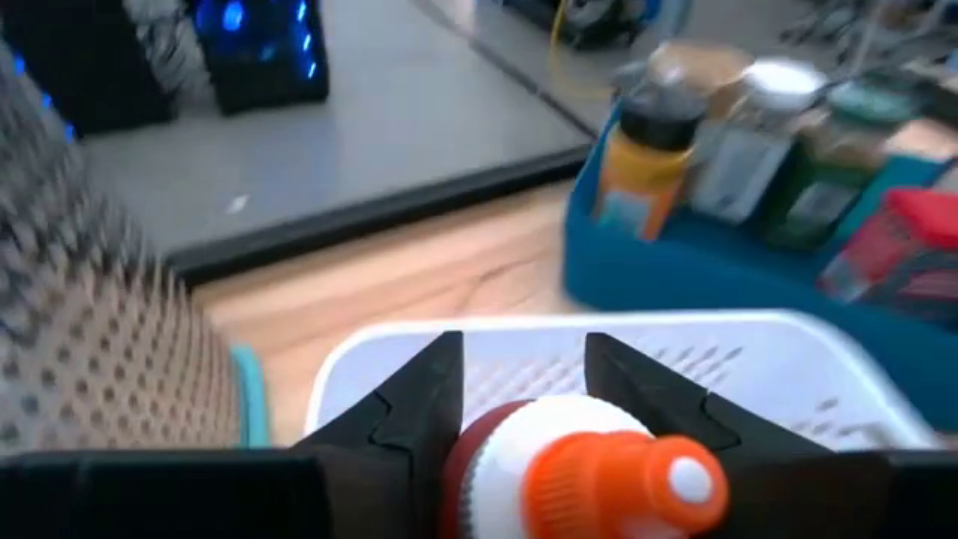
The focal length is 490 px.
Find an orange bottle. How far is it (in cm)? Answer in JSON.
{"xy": [647, 157], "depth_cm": 26.3}
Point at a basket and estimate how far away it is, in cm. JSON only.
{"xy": [770, 358], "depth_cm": 18.9}
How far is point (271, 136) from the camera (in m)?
1.93
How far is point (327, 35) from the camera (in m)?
2.67
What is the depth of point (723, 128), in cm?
31.6
